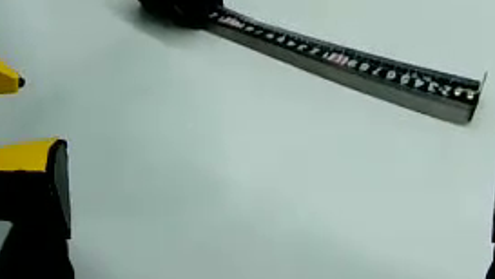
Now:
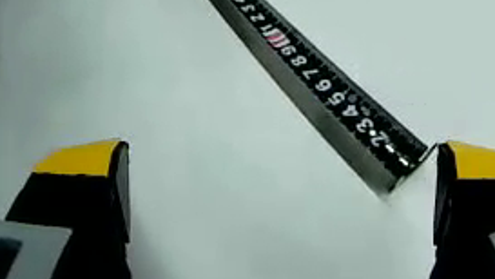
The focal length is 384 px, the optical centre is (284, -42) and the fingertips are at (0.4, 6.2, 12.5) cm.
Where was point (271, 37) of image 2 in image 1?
[334, 60]
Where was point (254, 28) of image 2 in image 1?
[317, 61]
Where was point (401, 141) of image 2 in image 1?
[464, 84]
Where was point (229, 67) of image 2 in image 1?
[311, 95]
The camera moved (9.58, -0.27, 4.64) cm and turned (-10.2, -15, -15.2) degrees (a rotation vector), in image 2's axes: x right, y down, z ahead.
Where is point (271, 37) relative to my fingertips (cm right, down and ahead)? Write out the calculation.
Same point in image 1: (334, 60)
Lens distortion: small
Without the rotation = (334, 60) rotated by (10.2, 15, 15.2) degrees = (416, 17)
Shift in x = 416 - 271 = 145 px
Pixels from centre = 416 - 284 = 132 px
Depth = (focal length * move right - pixels from centre * move ahead) / shift = (384 * 9.58 - 132 * 4.64) / 145 = (3678.72 - 612.48) / 145 = 3066.24 / 145 = 21.1 cm
Right of the camera = (x - centre x) * depth / focal length = (271 - 284) * 21.1 / 384 = -0.7 cm
Down from the camera = (y - centre y) * depth / focal length = (37 - (-42)) * 21.1 / 384 = 4.3 cm
From the fingertips = (right, down, depth) - fingertips = (-0.7, 4.3, 21.1) - (0.4, 6.2, 12.5) = (-1.1, -1.9, 8.6) cm
Between the fingers? no
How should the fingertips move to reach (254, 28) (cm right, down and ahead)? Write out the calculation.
Same point in image 1: (317, 61)
Lens distortion: small
Without the rotation = (317, 61) rotated by (10.2, 15, 15.2) degrees = (399, 13)
Shift in x = 399 - 254 = 145 px
Pixels from centre = 399 - 284 = 115 px
Depth = (focal length * move right - pixels from centre * move ahead) / shift = (384 * 9.58 - 115 * 4.64) / 145 = (3678.72 - 533.6) / 145 = 3145.12 / 145 = 21.7 cm
Right of the camera = (x - centre x) * depth / focal length = (254 - 284) * 21.7 / 384 = -1.7 cm
Down from the camera = (y - centre y) * depth / focal length = (28 - (-42)) * 21.7 / 384 = 4.0 cm
From the fingertips = (right, down, depth) - fingertips = (-1.7, 4.0, 21.7) - (0.4, 6.2, 12.5) = (-2.1, -2.2, 9.2) cm
Between the fingers? no
